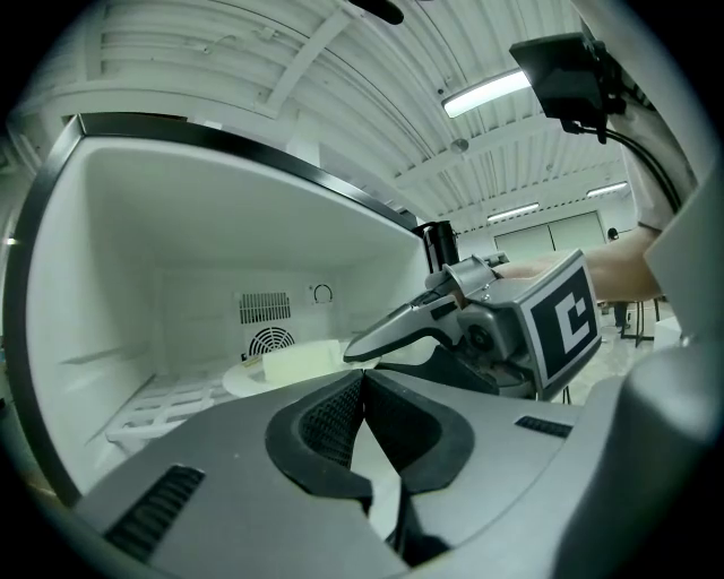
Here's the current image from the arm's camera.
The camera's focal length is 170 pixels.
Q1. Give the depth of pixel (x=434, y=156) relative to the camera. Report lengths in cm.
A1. 261.8 cm

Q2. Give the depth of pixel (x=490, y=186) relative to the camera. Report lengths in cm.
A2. 353.7 cm

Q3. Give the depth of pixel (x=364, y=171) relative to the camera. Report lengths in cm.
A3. 253.8 cm

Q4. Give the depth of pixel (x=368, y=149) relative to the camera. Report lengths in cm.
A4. 244.3 cm

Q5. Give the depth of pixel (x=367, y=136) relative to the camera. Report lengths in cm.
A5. 215.6 cm

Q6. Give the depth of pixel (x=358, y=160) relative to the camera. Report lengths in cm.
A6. 233.7 cm

